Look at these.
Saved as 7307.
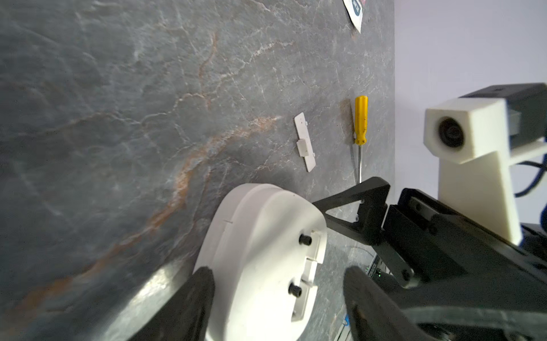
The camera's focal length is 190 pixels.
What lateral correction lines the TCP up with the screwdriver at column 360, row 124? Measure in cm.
12.7 cm right
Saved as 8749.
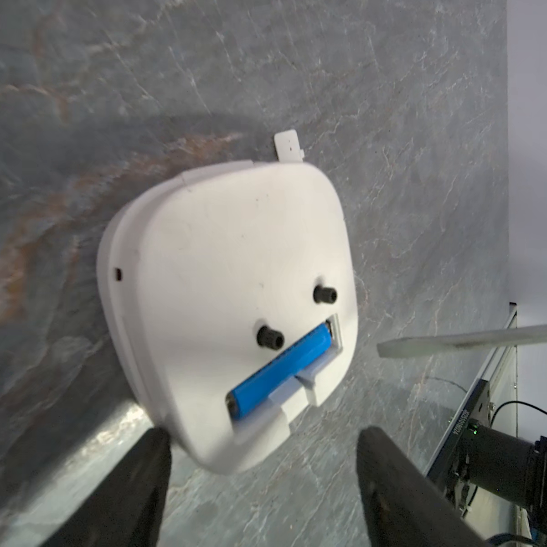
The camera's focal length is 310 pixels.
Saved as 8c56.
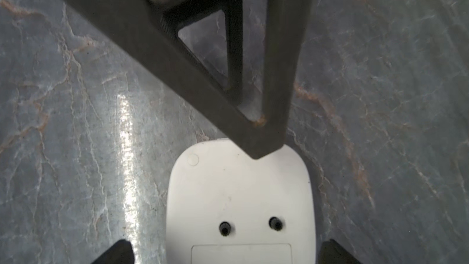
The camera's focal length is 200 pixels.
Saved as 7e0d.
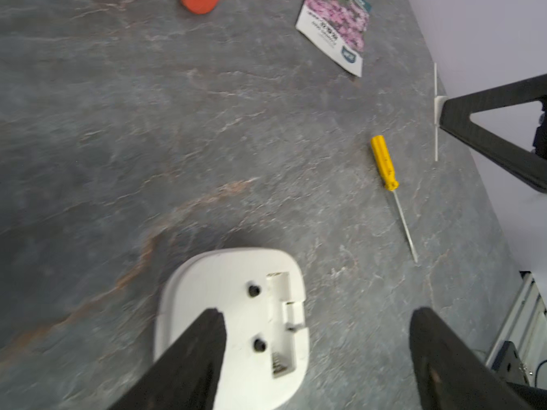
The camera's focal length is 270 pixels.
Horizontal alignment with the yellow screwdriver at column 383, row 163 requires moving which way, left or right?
right
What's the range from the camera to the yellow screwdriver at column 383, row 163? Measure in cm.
around 34.8 cm
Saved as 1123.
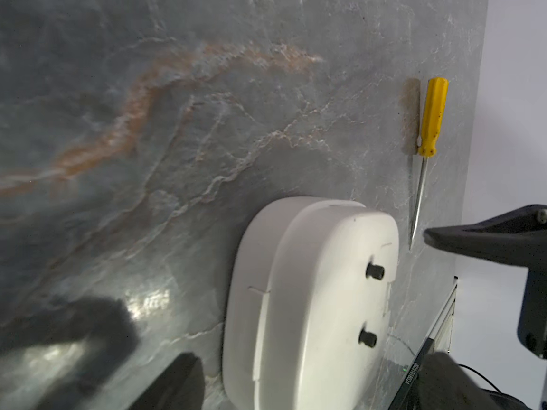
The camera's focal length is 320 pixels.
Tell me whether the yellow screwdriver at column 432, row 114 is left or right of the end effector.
right
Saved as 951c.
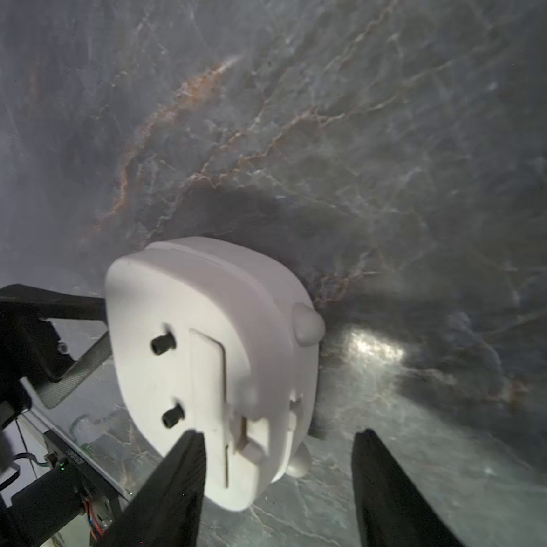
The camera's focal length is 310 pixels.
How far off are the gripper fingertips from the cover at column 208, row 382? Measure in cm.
around 3.0 cm
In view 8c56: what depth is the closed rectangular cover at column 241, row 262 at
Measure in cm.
around 11.1 cm
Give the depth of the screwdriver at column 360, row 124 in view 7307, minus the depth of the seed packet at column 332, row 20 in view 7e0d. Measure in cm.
-10.1 cm
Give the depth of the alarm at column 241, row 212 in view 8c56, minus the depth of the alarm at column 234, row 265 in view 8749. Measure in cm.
2.4 cm
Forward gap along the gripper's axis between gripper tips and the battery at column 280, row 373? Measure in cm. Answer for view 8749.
around 2.0 cm
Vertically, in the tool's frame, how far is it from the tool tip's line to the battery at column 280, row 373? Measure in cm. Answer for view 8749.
0.8 cm up
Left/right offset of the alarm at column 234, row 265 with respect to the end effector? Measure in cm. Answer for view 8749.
0.7 cm left
